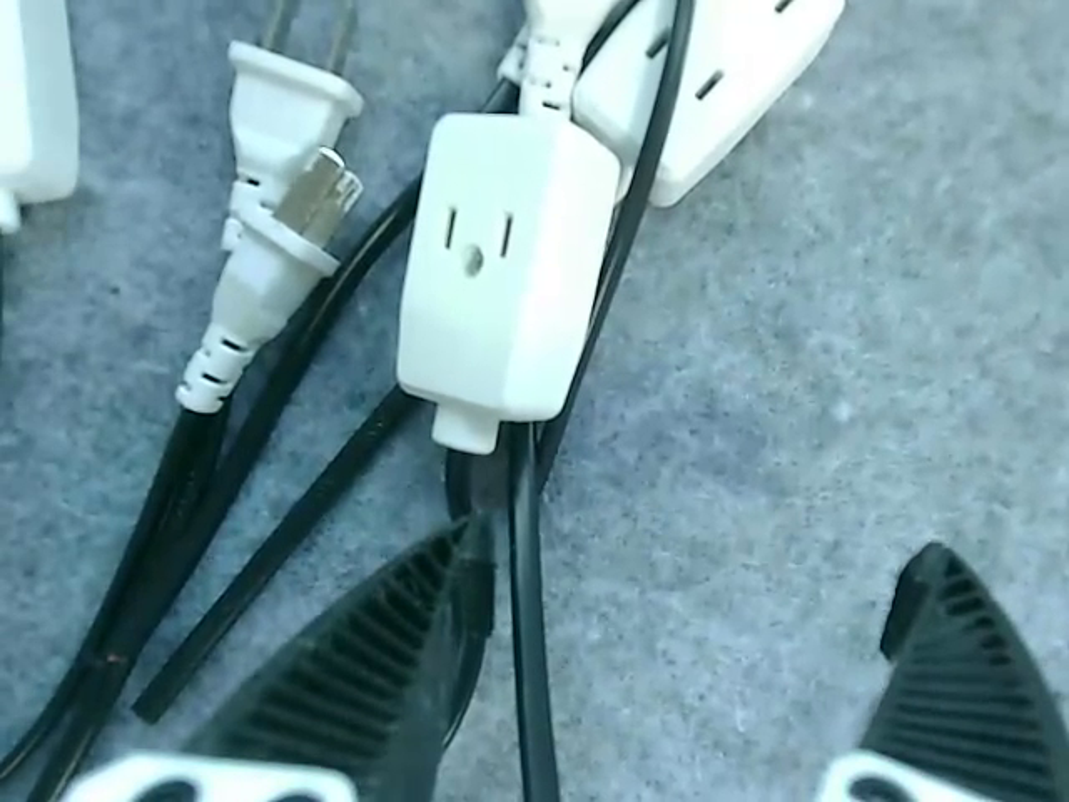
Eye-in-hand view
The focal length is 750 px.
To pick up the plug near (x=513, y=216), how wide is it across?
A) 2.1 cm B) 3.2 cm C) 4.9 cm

B

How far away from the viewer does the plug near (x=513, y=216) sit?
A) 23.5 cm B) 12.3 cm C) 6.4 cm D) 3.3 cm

B

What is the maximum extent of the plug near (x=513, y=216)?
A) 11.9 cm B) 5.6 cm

B

